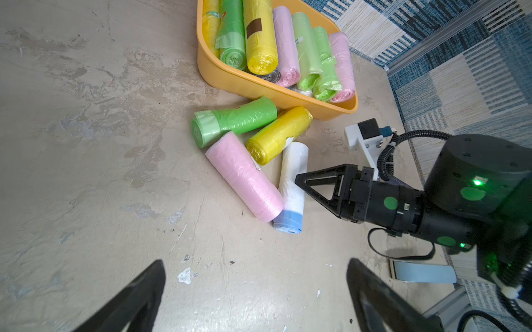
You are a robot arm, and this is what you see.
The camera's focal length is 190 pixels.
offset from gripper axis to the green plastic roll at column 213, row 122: 62 millimeters to the left, 15 millimeters up
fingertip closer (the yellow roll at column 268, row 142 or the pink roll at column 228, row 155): The pink roll
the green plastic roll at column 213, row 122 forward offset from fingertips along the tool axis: 196 millimeters
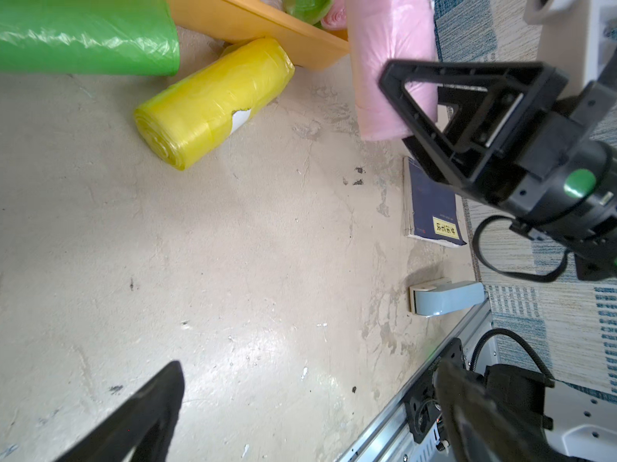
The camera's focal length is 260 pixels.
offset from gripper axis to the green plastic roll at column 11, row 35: 152 millimeters to the left, 109 millimeters up
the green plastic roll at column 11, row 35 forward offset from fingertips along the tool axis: 95 millimeters
